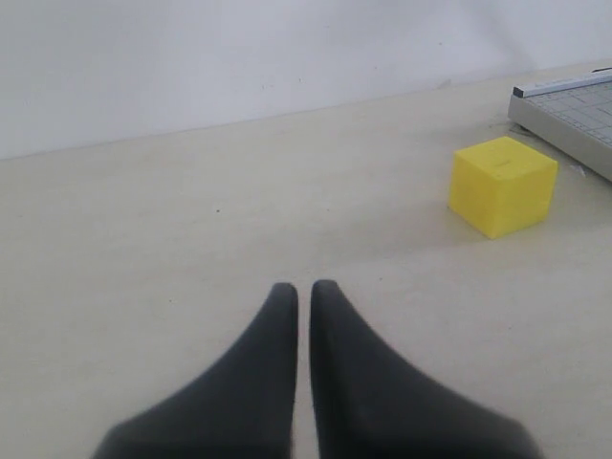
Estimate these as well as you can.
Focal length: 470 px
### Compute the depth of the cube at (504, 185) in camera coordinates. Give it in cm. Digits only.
37.6

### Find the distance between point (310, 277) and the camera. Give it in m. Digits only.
0.381

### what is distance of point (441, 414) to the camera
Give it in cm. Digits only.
6.0

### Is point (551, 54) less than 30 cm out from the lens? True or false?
False

